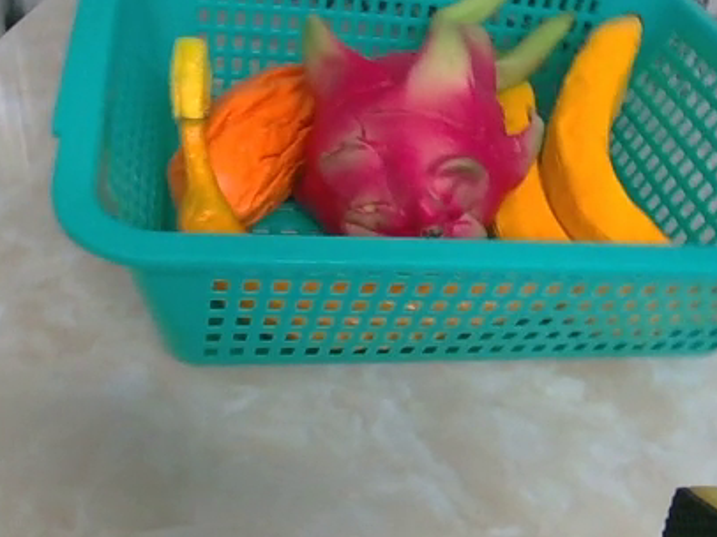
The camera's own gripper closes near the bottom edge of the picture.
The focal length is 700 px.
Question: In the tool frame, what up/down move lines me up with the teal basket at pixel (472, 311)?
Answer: You'd move 6.5 centimetres down.

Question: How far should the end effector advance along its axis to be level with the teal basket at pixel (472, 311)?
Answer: 16.9 centimetres along the approach axis.

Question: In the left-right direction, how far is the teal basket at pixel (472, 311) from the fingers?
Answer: I'd say 5.8 centimetres to the right.

